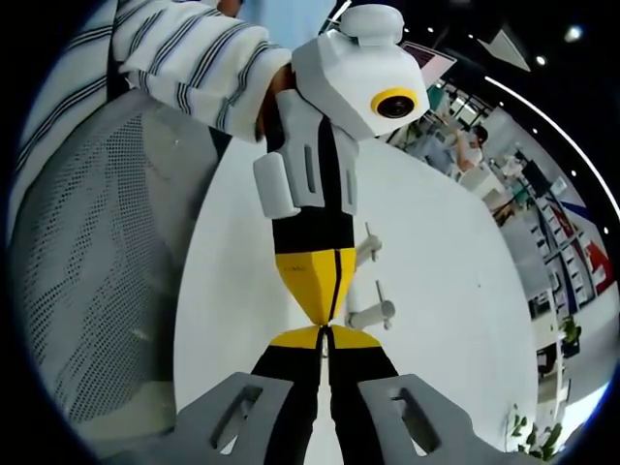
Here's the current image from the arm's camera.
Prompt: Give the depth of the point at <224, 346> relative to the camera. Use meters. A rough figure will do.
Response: approx. 0.16 meters

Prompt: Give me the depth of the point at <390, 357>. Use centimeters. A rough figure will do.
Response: approx. 22 centimeters

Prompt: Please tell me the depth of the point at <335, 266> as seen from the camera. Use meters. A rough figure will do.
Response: approx. 0.11 meters

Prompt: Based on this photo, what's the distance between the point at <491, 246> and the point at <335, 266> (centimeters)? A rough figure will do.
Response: approx. 78 centimeters

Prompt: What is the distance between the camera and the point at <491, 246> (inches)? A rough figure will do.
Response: approx. 22 inches

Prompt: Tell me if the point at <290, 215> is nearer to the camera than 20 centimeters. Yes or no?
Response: yes

